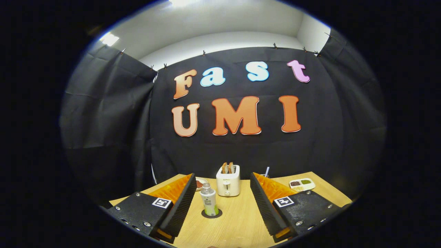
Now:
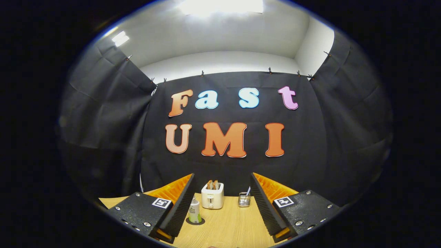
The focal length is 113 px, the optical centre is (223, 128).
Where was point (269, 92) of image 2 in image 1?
[278, 66]
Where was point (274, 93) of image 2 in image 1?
[283, 66]
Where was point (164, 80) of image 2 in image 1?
[165, 65]
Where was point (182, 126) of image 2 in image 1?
[189, 107]
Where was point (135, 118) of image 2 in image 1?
[139, 107]
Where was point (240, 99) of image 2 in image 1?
[248, 73]
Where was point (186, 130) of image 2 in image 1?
[194, 110]
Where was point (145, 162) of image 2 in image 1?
[154, 150]
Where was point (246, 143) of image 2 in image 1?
[260, 117]
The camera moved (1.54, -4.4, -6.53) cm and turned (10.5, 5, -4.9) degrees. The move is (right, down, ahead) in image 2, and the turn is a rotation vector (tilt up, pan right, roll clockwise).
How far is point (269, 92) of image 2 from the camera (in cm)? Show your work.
Same point in image 1: (278, 66)
Lens distortion: too large to triangulate
Depth ≈ 89.4 cm
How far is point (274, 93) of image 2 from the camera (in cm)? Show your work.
Same point in image 1: (283, 66)
Lens distortion: too large to triangulate
Depth ≈ 88.6 cm
